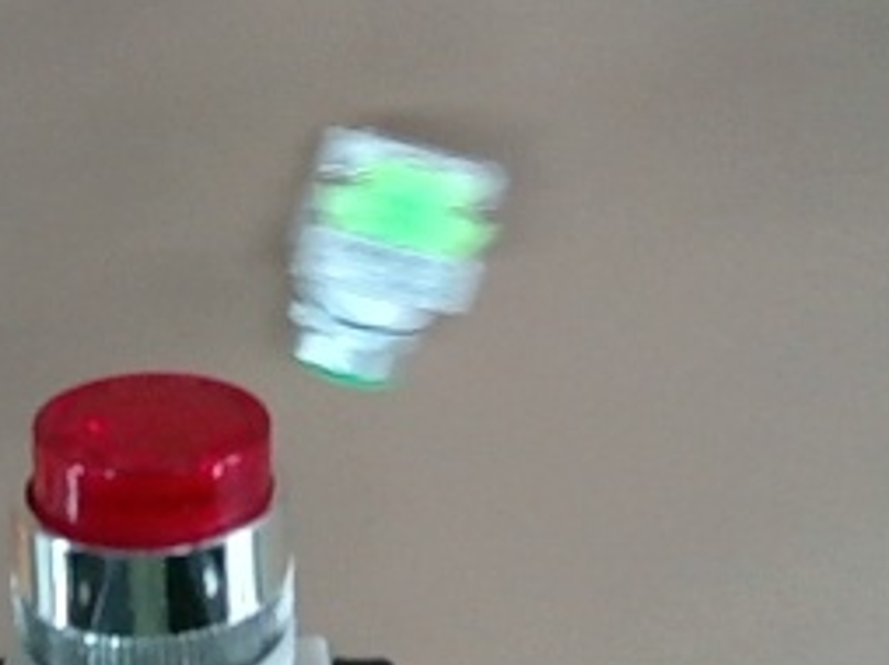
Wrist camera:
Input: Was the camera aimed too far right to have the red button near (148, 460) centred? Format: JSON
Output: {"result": "yes"}
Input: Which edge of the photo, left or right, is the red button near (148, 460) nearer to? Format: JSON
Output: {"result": "left"}
